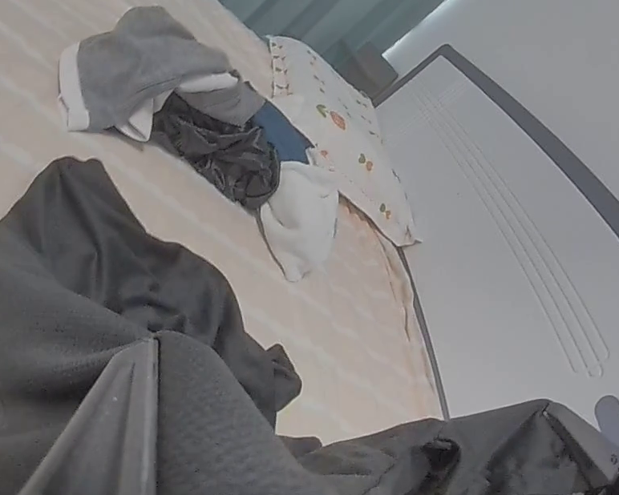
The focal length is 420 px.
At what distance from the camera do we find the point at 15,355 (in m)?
0.184

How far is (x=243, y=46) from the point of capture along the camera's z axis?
41.04 inches

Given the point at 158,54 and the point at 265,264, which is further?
the point at 265,264

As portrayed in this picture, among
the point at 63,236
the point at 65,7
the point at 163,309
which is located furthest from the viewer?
the point at 65,7

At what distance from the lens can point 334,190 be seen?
63.4 cm

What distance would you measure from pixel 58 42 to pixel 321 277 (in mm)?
513

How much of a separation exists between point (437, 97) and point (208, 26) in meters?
0.726

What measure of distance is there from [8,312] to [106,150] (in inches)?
10.13

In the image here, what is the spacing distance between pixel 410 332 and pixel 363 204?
0.288 meters

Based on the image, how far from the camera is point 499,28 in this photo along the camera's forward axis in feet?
4.074

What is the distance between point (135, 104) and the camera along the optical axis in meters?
0.397

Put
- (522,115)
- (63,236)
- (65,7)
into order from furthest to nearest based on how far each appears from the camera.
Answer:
1. (522,115)
2. (65,7)
3. (63,236)

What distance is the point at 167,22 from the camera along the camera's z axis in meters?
0.458

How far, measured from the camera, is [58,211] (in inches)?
10.87

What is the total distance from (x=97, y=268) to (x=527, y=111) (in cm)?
104.3

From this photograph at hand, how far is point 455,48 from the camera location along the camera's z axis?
1.356 meters

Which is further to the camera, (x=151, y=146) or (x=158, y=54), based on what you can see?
(x=151, y=146)

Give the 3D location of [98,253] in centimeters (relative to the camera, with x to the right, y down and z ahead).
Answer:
(-15.6, 1.0, 29.0)

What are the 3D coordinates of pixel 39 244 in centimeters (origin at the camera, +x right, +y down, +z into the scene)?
(-17.8, 0.6, 24.4)

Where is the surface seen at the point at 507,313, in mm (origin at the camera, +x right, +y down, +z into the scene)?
(362, 128, 785)

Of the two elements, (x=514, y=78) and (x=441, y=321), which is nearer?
(x=441, y=321)

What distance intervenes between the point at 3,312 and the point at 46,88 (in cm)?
28.5

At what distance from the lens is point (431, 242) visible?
0.994 metres
